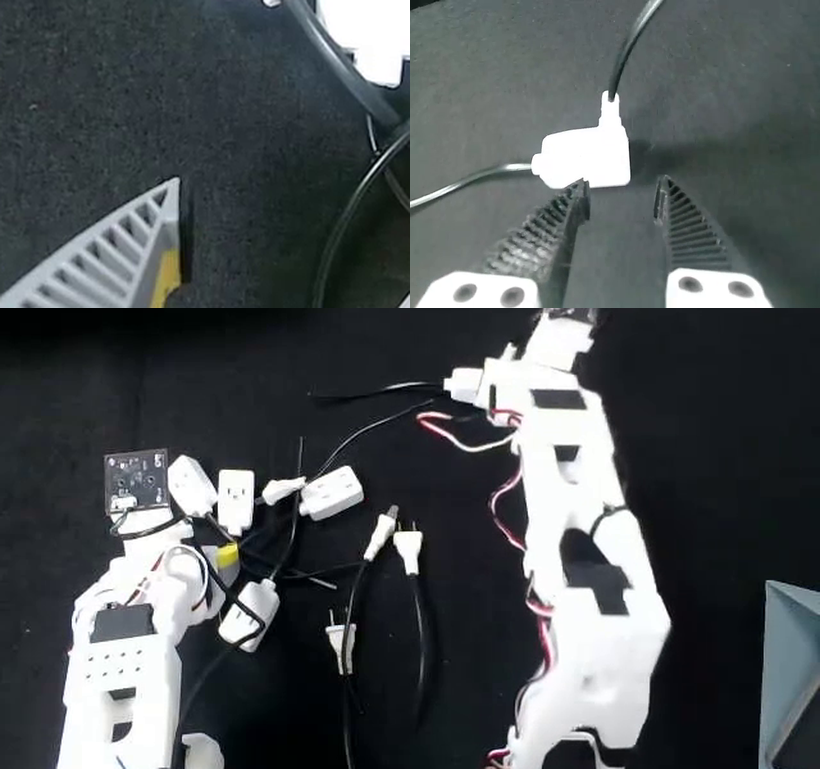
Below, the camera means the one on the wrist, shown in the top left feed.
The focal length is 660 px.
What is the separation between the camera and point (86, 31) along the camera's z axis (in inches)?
6.68

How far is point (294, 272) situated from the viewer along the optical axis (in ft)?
0.533

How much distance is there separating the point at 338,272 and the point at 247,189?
0.096 ft

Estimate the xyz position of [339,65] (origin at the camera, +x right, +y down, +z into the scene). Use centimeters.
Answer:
(3.1, -2.0, 15.1)

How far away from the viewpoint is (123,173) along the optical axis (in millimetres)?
166

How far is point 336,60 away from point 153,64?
0.047 m

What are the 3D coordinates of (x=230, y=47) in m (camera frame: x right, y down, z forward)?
(0.007, -0.027, 0.168)

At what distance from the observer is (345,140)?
16.5 centimetres

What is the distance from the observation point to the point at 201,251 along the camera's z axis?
0.164 metres

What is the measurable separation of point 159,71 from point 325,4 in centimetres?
4.5

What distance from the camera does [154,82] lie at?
16.8 centimetres

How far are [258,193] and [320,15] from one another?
1.82 inches

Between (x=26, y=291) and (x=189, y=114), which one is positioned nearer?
(x=26, y=291)

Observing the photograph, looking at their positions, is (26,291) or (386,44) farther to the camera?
(386,44)

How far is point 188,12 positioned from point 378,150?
0.060 metres

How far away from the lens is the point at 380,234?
162 millimetres

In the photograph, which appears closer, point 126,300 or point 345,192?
point 126,300

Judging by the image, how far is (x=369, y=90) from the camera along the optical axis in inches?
5.89

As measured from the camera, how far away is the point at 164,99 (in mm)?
167

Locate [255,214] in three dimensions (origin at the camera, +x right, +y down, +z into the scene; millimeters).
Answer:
(12, 15, 164)

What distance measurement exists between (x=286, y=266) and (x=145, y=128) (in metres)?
0.048
